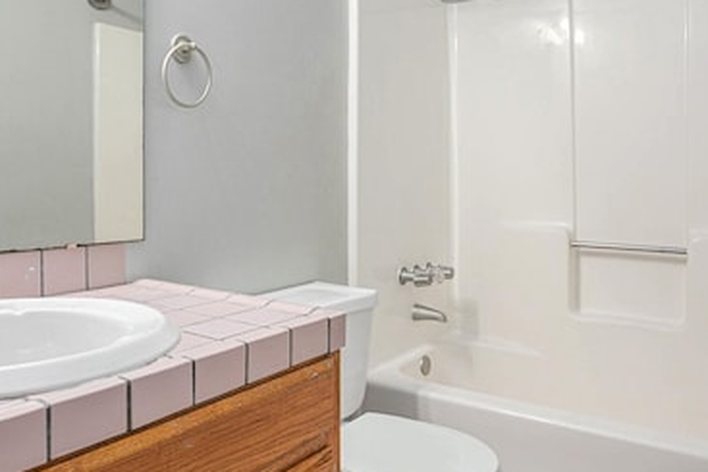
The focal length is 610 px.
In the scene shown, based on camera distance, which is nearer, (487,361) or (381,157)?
(381,157)

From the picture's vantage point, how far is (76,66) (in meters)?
1.15

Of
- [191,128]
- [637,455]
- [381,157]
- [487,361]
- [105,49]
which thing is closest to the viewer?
[105,49]

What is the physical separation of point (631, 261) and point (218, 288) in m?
1.60

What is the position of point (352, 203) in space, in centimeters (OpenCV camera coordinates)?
(-1, -11, 203)

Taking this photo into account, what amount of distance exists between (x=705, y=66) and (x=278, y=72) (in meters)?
1.52

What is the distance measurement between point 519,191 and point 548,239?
0.22 m

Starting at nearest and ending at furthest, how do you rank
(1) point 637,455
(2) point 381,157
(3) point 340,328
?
(3) point 340,328 < (1) point 637,455 < (2) point 381,157

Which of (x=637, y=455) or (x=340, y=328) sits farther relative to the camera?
(x=637, y=455)

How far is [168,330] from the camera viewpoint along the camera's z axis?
2.69 feet

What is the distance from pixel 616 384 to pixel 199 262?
5.48 ft

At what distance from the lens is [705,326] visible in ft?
7.34

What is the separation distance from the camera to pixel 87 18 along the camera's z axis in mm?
1155

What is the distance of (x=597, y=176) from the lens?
238cm

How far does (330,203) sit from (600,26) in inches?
50.6

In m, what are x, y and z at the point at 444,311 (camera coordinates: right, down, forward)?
(0.37, 0.31, 2.64)

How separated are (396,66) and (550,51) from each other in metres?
0.66

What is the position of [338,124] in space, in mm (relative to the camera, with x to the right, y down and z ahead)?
(-53, -364, 1956)

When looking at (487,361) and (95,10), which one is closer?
(95,10)

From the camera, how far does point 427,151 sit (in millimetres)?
2463

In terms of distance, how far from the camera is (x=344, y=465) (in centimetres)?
142

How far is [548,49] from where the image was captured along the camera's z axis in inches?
95.9

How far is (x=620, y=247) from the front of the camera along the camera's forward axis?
236 centimetres
